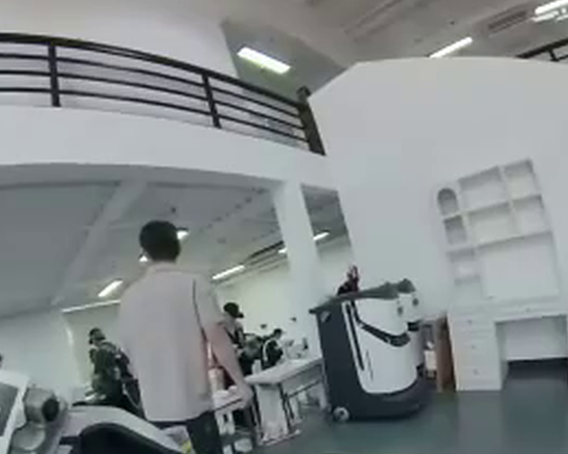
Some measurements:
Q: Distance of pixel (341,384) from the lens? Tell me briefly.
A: 2.51 m or so.
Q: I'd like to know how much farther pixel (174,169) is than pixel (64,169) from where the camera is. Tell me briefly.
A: 0.59 m farther.
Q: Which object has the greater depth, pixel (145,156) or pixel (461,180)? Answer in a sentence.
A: Pixel (461,180) is further.
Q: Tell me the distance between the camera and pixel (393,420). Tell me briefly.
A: Maybe 2.28 m.
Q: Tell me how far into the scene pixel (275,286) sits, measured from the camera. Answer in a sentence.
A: I'd estimate 6.67 m.
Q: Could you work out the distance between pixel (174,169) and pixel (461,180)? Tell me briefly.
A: About 2.56 m apart.
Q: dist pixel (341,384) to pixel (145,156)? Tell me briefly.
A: About 2.37 m, straight-line.
